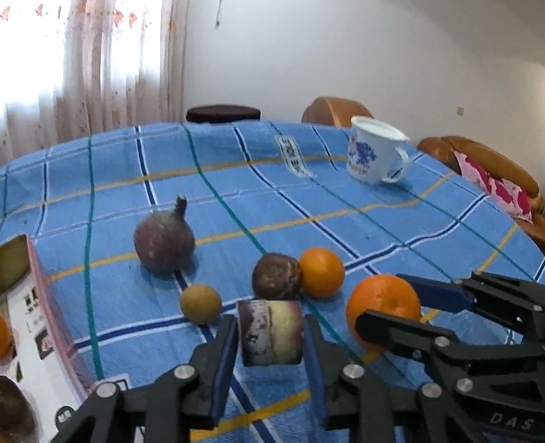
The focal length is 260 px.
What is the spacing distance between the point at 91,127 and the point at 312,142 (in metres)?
1.294

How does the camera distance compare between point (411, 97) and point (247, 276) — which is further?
point (411, 97)

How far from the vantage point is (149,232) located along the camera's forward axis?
0.176m

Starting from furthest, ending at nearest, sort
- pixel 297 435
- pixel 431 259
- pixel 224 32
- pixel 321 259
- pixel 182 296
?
pixel 224 32 → pixel 431 259 → pixel 321 259 → pixel 182 296 → pixel 297 435

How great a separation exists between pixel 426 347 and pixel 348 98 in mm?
2586

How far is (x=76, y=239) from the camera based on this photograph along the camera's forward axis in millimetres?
214

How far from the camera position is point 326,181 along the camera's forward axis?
39.7 cm

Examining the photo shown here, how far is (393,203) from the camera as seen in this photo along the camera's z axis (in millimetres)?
369

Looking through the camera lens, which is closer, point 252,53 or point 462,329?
point 462,329

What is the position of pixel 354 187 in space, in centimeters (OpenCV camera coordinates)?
(12.9, -5.6, 39.6)

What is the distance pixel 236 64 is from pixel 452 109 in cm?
225.5

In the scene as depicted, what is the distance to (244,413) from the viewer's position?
11.1cm

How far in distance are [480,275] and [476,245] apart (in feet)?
0.681

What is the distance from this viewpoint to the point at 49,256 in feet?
0.612

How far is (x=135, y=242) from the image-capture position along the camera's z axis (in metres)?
0.180

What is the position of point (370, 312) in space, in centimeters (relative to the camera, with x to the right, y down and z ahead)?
(5.0, 4.5, 12.0)

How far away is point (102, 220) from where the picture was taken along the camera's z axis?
246mm

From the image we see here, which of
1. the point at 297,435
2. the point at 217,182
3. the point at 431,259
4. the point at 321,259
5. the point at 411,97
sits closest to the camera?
the point at 297,435

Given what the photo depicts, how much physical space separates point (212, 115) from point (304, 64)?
1.024 meters

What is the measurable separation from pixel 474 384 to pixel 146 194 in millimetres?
344

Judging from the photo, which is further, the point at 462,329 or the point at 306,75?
the point at 306,75

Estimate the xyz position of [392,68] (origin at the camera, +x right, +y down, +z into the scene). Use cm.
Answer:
(114.9, -152.7, 204.5)

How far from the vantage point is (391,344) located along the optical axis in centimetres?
10.6
